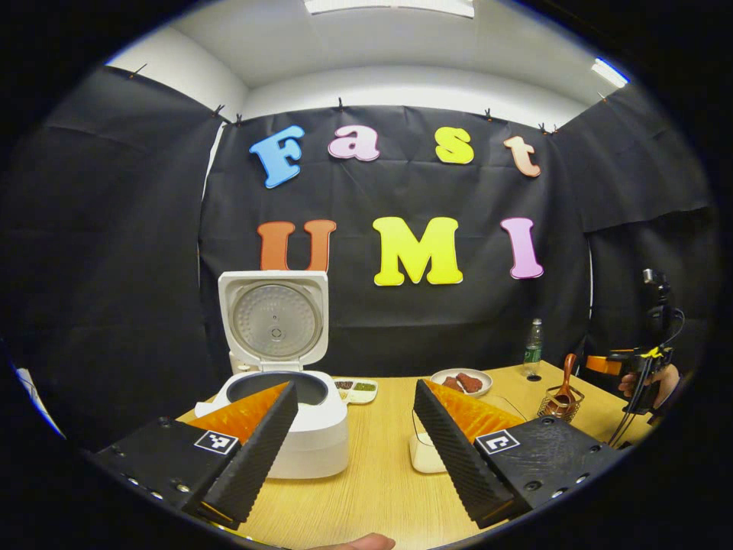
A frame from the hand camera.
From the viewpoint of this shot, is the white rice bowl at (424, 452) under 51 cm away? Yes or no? Yes.
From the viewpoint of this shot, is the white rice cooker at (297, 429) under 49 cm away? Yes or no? Yes.
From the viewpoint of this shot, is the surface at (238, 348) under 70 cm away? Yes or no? Yes.
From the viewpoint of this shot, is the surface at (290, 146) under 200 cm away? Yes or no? Yes.
